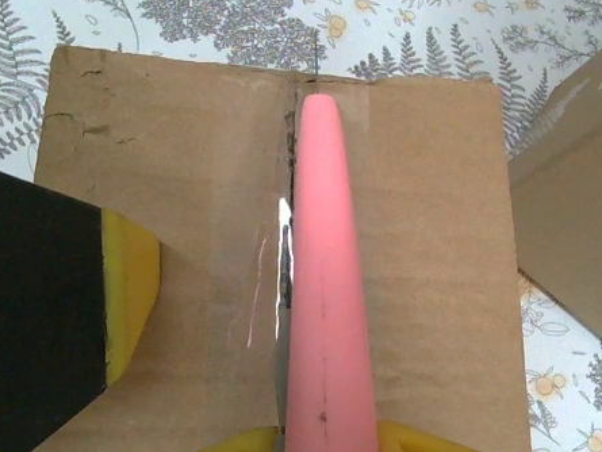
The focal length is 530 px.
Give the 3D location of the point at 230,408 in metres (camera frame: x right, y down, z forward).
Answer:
(-0.017, 0.045, 0.130)

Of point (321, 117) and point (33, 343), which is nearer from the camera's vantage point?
point (33, 343)

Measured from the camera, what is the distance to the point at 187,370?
131 mm

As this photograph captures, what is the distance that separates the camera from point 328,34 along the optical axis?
1.168 ft

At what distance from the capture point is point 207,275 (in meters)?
0.138

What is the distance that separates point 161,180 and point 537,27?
0.350 metres

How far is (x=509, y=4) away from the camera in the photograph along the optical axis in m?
0.388

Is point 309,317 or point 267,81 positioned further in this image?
point 267,81

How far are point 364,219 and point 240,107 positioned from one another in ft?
0.155

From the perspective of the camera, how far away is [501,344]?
14.8 centimetres

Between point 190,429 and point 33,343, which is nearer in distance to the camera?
point 33,343

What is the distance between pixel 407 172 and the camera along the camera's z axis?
0.156 meters

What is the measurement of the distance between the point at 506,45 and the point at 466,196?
27.0 centimetres

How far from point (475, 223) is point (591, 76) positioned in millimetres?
196

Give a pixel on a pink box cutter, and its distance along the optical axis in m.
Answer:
(328, 278), 0.086 m

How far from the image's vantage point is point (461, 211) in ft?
0.512

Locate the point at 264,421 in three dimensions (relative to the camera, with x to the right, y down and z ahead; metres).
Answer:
(-0.009, 0.049, 0.131)

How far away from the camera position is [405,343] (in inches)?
5.62
